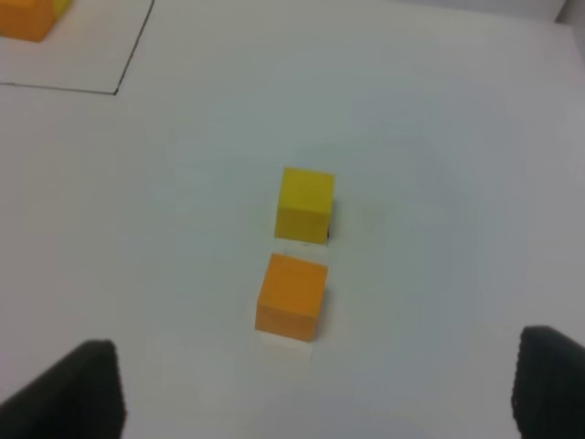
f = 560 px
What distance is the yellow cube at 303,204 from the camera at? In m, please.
about 0.411 m

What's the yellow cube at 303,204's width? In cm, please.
about 4.1 cm

